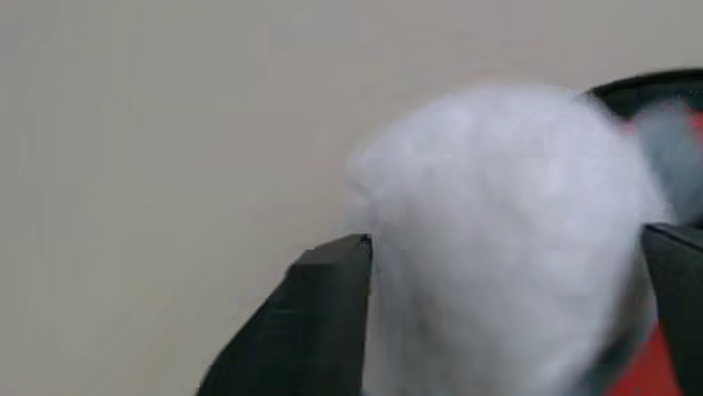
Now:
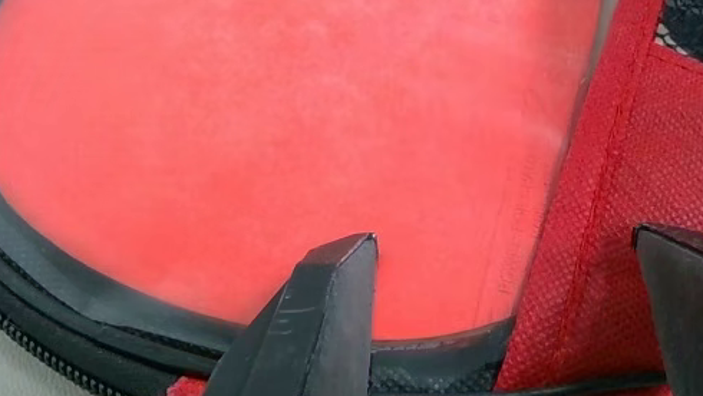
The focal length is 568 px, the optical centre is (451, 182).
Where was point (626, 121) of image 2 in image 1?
out of view
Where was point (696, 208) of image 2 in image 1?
out of view
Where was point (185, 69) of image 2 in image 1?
hidden
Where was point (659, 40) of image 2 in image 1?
out of view
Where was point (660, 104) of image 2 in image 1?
out of view
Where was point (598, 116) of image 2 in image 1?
out of view
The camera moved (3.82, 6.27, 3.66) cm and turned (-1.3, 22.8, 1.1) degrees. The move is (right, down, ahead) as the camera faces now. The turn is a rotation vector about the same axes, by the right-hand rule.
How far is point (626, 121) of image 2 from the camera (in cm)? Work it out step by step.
Same point in image 1: out of view, so can't triangulate
Depth by eye ≈ 12.4 cm
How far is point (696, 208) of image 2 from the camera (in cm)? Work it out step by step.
Same point in image 1: out of view, so can't triangulate
Depth by eye ≈ 11.5 cm
